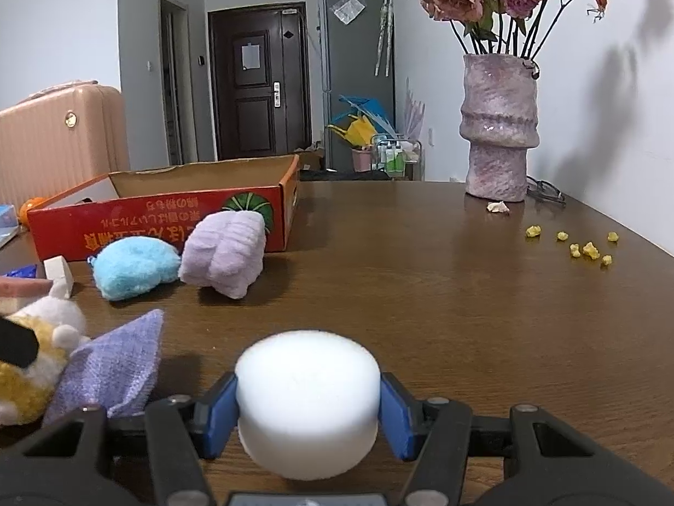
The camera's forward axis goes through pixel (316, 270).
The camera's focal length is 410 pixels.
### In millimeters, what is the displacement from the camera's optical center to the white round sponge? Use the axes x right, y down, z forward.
0, 32, 126

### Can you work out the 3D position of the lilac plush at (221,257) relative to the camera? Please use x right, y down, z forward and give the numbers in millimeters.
-67, -22, 305

